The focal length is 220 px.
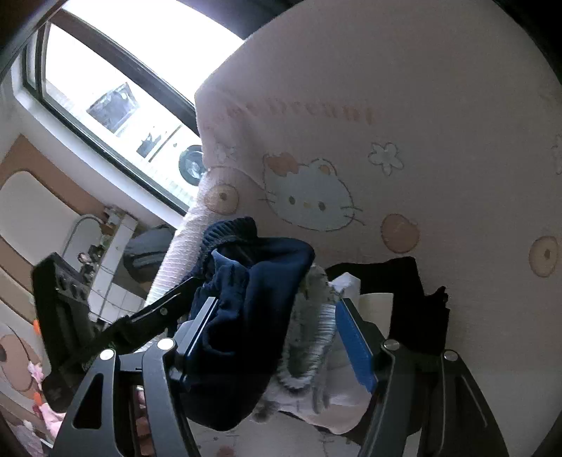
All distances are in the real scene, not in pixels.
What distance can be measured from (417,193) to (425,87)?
159 millimetres

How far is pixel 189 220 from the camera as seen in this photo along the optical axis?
13.28 inches

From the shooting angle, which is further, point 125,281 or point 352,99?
point 125,281

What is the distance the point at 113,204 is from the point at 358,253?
1853mm

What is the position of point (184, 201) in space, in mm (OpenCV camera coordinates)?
(-680, -294, 1425)

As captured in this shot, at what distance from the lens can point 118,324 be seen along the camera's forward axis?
80 mm

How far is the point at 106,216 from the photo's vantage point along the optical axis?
1.462 m

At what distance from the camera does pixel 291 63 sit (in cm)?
24.2

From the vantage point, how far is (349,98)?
24.5 centimetres

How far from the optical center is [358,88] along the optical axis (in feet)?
0.741

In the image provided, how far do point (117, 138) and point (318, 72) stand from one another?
58.49 inches

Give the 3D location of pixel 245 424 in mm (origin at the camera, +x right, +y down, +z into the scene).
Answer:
(-66, 351, 305)

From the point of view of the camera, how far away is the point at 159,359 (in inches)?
2.53

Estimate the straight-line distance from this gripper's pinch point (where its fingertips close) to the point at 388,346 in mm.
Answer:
70

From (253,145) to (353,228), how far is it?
232mm

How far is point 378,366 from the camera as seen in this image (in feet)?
0.234

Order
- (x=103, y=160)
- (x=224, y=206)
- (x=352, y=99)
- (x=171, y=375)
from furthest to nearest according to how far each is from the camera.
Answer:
(x=103, y=160)
(x=224, y=206)
(x=352, y=99)
(x=171, y=375)

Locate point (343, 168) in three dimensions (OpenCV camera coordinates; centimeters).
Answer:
(10.1, -11.7, 31.9)

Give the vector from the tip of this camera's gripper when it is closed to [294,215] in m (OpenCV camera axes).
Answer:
(0.027, -0.087, 0.271)

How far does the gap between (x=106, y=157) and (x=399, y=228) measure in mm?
1576

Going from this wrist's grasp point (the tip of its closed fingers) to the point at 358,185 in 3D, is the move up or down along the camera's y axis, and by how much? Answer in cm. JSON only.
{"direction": "up", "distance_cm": 12.8}

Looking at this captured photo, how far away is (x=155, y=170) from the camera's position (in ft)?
4.170

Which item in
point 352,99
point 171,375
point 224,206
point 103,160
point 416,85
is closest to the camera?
point 171,375

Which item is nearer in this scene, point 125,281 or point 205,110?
point 205,110

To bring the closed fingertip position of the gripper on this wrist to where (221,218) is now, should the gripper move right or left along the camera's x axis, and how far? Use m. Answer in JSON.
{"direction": "left", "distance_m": 0.091}

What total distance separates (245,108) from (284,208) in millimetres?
202

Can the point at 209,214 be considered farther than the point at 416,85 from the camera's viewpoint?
Yes
